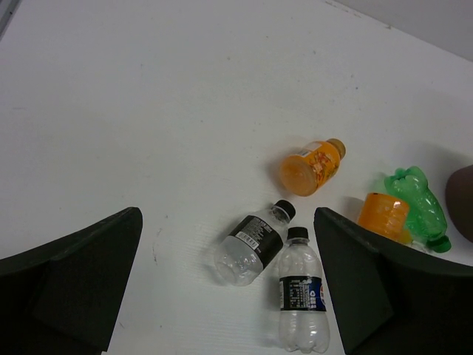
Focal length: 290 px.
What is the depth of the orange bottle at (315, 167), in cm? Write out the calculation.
Real size ≈ 5.5 cm
Endpoints: (300, 150), (327, 180)
Size in the image = sqrt((327 - 300)^2 + (180 - 150)^2) = 40 px
Distance = focal length * real size / size in the image = 290 * 5.5 / 40 = 39.9 cm
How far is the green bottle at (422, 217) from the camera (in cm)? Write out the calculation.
Real size ≈ 15.9 cm
Endpoints: (399, 169), (440, 252)
Size in the image = sqrt((440 - 399)^2 + (252 - 169)^2) = 93 px
Distance = focal length * real size / size in the image = 290 * 15.9 / 93 = 49.6 cm
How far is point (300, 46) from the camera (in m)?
0.544
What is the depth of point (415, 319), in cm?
6.5
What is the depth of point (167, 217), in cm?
38.1
